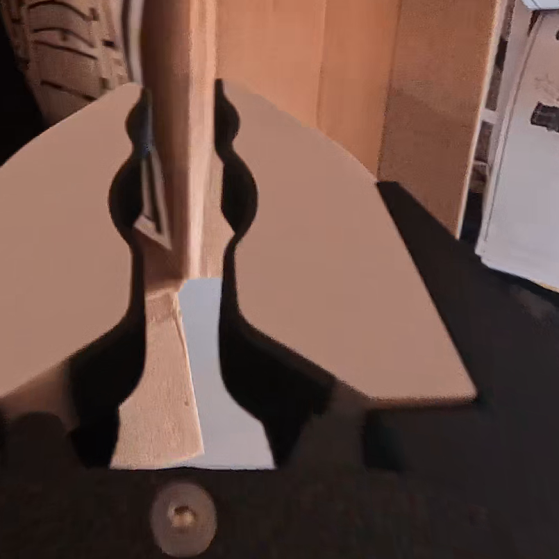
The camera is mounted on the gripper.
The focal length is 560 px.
whether point x=475, y=352 is farther from the viewer than point x=123, y=64
Return JSON.
Answer:
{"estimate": false}
Compute the depth of point x=86, y=298 in camera coordinates. Report lengths in millimeters. Return JSON.
Answer:
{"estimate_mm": 75}
Could you estimate how far point x=89, y=91 is from the camera? Report lengths in millimeters. Return JSON.
Answer:
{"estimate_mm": 164}
